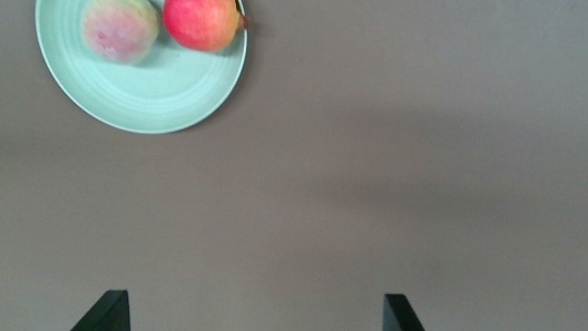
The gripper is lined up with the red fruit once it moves seven centimetres to the left and sixteen centimetres up.
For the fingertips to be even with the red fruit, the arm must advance twenty-eight centimetres.
